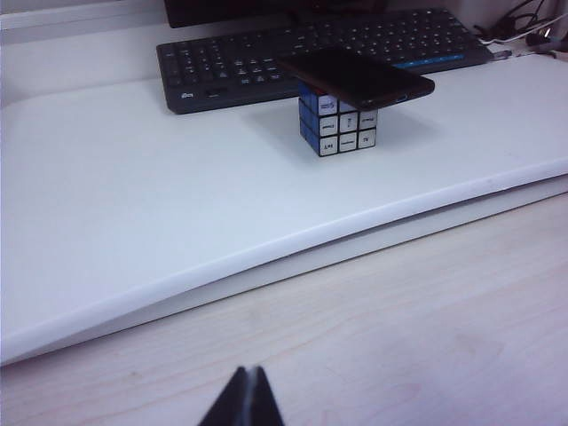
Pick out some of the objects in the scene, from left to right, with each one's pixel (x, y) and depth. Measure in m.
1. black keyboard: [242, 68], 0.509 m
2. rubik's cube: [331, 126], 0.358 m
3. black smartphone: [366, 83], 0.330 m

